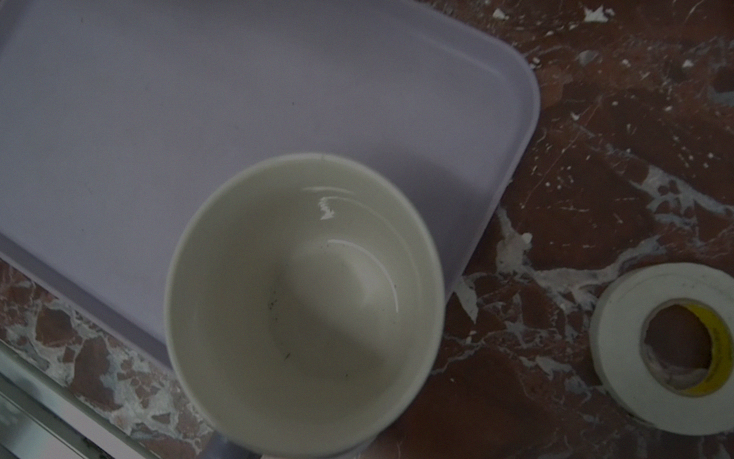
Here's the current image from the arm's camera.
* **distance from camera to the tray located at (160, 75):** 23.2 cm.
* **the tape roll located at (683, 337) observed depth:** 19.4 cm.
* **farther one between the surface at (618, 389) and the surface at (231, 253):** The surface at (618, 389).
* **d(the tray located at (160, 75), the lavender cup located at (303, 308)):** 15.7 cm.
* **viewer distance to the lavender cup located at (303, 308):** 19.5 cm.
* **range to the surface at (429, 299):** 11.6 cm.
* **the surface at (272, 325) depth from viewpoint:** 19.0 cm.
